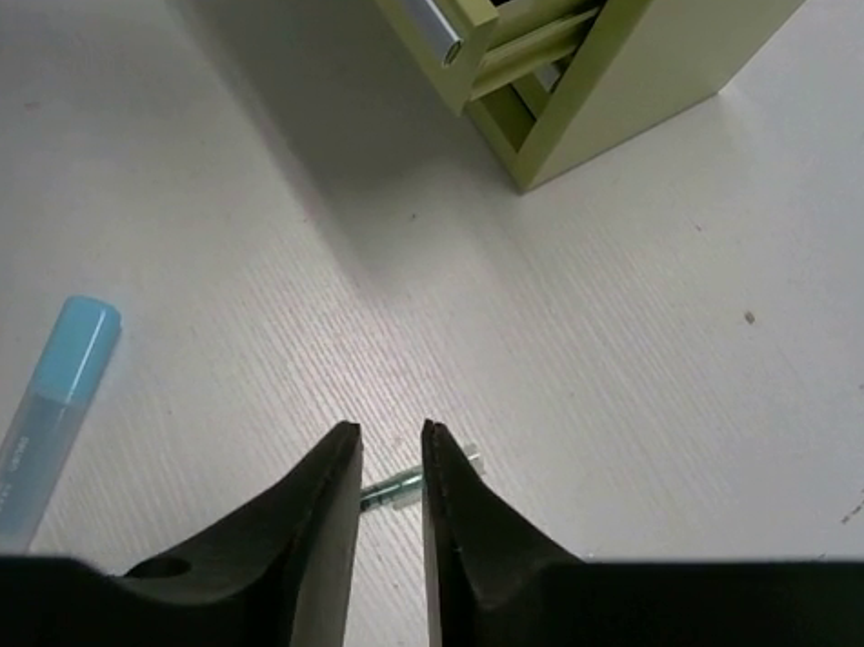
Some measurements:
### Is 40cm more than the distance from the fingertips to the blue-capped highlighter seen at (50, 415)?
yep

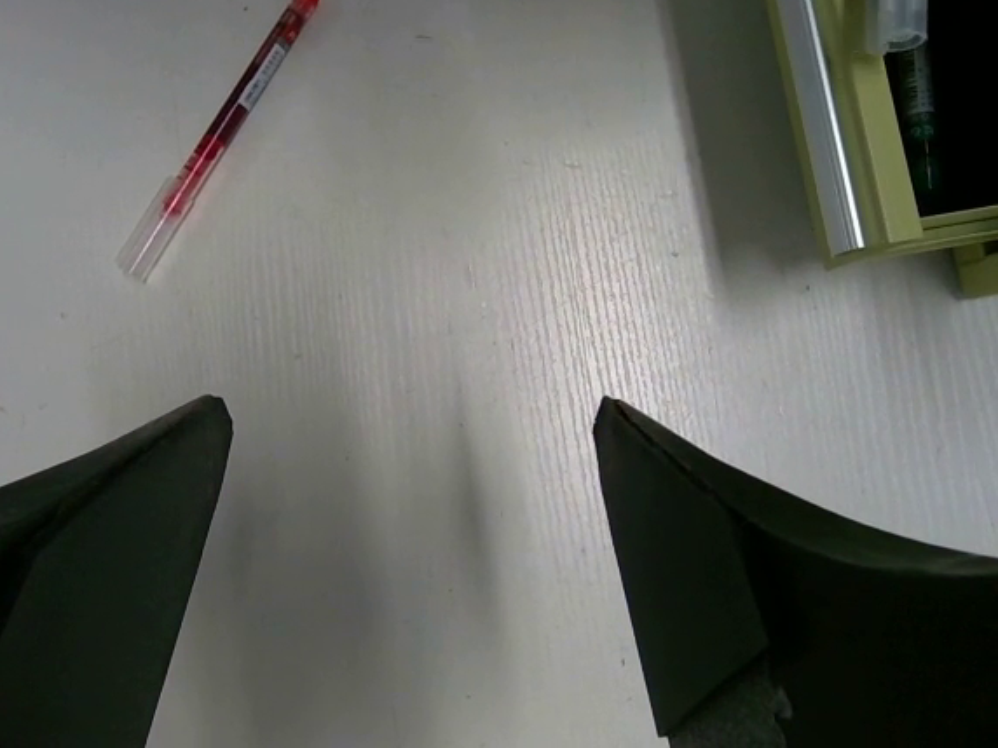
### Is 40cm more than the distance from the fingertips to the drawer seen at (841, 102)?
yep

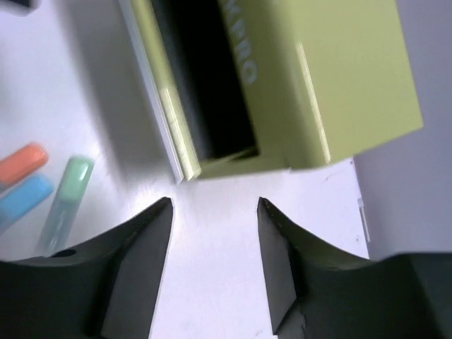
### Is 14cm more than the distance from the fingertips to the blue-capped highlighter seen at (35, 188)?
nope

